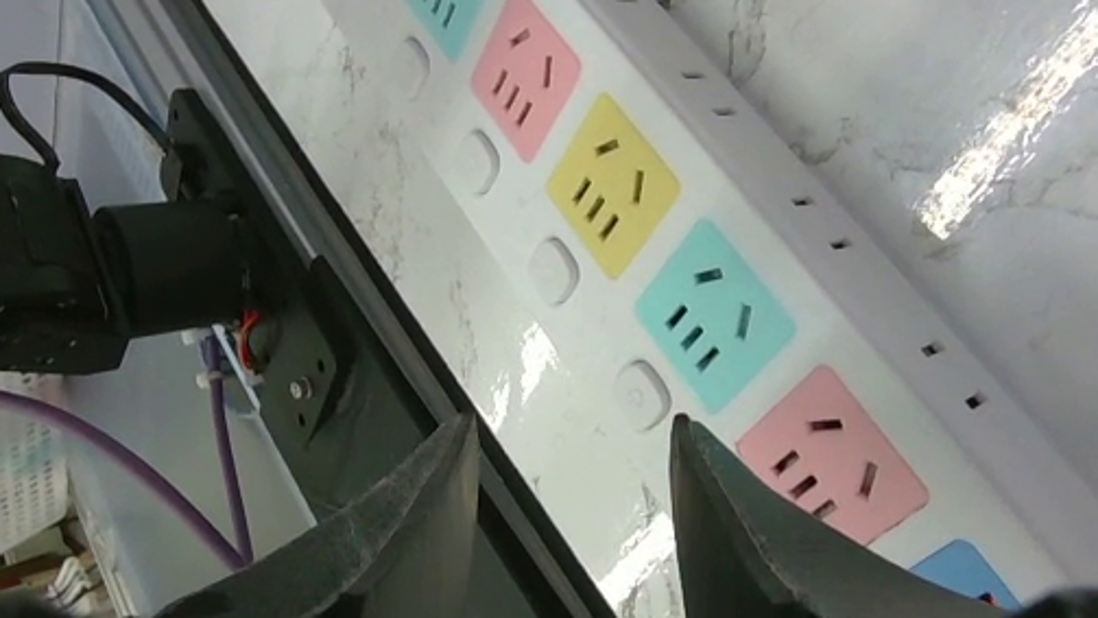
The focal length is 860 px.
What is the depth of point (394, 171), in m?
0.332
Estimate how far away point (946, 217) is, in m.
0.181
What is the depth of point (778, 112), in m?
0.206
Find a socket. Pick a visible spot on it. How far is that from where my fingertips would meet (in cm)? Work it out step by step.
Where the fingertips would meet: pixel (572, 440), depth ≈ 14.9 cm
Socket: pixel (817, 448), depth ≈ 17.9 cm
Ahead = object depth − fingertip depth = 17.9 − 14.9 = 3.0 cm
Right of the fingertips ≈ 5.1 cm
Down from the fingertips ≈ 0.6 cm
Straight-line distance = √(ahead² + right² + down²) = √(3.0² + 5.1² + 0.6²) = 5.9 cm
